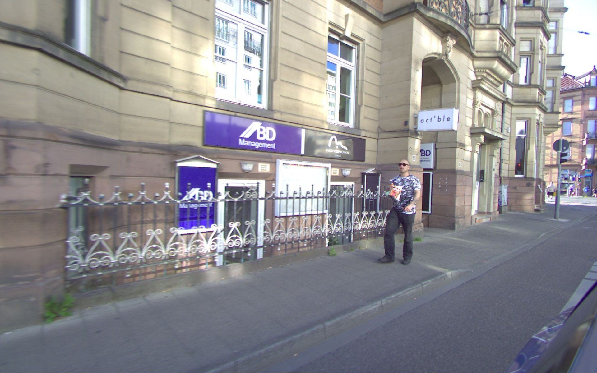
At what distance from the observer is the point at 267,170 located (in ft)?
19.3

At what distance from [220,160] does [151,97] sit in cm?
140

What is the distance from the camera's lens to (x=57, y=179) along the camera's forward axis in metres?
3.74

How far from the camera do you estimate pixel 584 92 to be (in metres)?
48.6

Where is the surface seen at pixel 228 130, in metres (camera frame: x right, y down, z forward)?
(-1.14, -0.88, 5.33)

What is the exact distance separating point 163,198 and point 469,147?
9670 millimetres

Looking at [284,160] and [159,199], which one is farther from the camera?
[284,160]

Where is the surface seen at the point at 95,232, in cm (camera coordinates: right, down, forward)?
(-242, 58, 374)

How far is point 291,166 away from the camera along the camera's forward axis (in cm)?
620

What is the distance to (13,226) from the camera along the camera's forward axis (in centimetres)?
277

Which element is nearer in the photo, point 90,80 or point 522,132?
point 90,80

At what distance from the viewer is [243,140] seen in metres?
5.53

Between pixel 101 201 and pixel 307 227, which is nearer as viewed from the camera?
pixel 101 201

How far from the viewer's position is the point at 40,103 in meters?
2.94

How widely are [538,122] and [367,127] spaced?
15028 mm

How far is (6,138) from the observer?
273 cm

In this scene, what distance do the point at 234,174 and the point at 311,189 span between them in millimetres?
1416

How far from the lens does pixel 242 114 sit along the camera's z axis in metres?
5.49

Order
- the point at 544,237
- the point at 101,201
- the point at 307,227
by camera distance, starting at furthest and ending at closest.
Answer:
the point at 544,237 > the point at 307,227 > the point at 101,201

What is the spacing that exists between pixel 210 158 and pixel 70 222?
2.28m

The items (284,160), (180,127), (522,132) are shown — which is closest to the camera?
(180,127)

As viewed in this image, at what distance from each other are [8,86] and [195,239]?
10515 mm

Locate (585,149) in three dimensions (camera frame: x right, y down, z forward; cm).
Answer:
(4560, -508, 4839)
